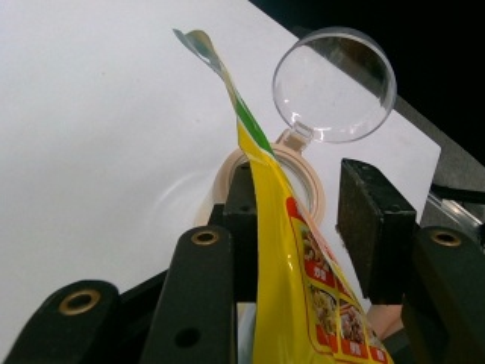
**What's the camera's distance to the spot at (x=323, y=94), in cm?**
22.2

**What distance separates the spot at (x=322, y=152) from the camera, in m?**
0.379

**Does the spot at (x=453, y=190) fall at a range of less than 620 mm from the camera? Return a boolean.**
False

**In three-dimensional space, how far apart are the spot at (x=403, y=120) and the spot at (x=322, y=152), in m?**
0.159

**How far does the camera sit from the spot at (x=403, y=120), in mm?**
446

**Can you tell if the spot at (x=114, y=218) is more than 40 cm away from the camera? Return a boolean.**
False

